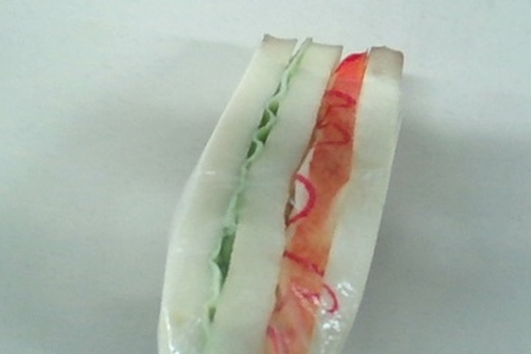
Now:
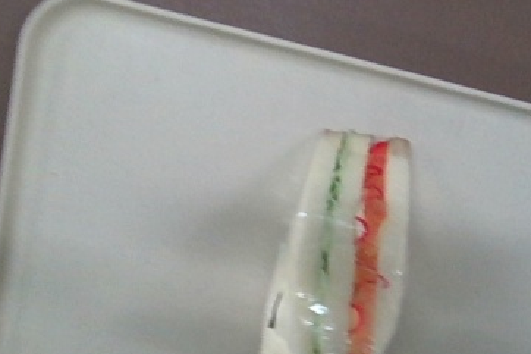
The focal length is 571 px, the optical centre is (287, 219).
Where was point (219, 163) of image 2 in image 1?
[162, 67]
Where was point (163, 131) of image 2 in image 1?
[78, 25]
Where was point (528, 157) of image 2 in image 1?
out of view
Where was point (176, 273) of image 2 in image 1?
[121, 223]
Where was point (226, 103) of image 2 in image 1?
out of view
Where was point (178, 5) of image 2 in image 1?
out of view
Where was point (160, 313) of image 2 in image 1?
[106, 275]
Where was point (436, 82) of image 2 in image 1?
out of view
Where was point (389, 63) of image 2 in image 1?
out of view
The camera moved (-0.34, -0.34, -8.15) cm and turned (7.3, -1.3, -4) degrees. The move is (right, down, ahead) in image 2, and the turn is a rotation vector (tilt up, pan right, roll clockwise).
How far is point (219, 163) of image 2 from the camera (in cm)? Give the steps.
Match in image 1: (162, 67)
Lens distortion: small
Without the rotation = (162, 67) rotated by (-7.3, 1.3, 4) degrees = (187, 136)
Parallax in x = 187 - 219 = -32 px
Pixels from centre = 187 - 287 = -100 px
Depth = (focal length · move right - pixels from centre · move ahead) / parallax = (571 · (-0.34) - (-100) · (-8.15)) / (-32) = (-194.14 - 815) / (-32) = -1009.14 / (-32) = 31.5 cm
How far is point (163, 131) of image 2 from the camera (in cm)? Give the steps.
Match in image 1: (78, 25)
Lens distortion: small
Without the rotation = (78, 25) rotated by (-7.3, 1.3, 4) degrees = (111, 91)
Parallax in x = 111 - 163 = -52 px
Pixels from centre = 111 - 287 = -176 px
Depth = (focal length · move right - pixels from centre · move ahead) / parallax = (571 · (-0.34) - (-176) · (-8.15)) / (-52) = (-194.14 - 1434.4) / (-52) = -1628.54 / (-52) = 31.3 cm
